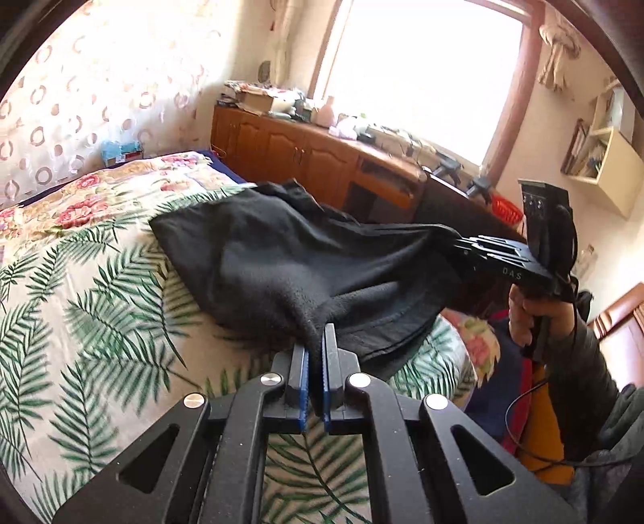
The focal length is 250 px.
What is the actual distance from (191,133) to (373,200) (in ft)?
5.145

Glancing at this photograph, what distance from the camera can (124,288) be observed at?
21.2 cm

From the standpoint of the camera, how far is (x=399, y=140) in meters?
1.339

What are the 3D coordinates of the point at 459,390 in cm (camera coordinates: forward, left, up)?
(27.0, -19.5, -16.1)

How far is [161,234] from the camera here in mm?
272

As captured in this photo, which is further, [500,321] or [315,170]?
[315,170]

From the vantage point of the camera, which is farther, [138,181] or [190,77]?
[190,77]

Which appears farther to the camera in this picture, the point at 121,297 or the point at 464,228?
the point at 464,228

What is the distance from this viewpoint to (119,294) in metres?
0.205

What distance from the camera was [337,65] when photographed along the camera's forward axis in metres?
1.420

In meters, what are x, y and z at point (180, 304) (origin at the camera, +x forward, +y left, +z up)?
(0.226, 0.138, -0.033)

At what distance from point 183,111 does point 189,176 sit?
1.038 meters

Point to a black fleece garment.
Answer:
[298,262]

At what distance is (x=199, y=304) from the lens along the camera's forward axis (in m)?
0.226

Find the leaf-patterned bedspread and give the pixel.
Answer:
(81,306)

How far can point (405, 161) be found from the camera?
1270 mm

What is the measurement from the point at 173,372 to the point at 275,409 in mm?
156

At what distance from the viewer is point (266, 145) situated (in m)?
1.523

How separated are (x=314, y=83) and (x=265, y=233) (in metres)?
1.868

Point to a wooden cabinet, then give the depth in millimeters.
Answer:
[305, 161], 1401 millimeters
